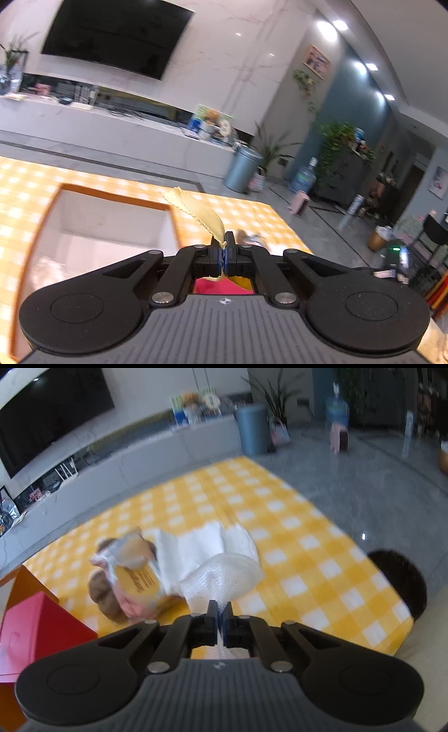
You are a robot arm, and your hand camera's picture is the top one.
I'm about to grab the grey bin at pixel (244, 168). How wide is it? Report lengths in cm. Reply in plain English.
It's about 25 centimetres across.
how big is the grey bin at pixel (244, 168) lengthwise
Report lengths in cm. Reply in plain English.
Roughly 44 centimetres.
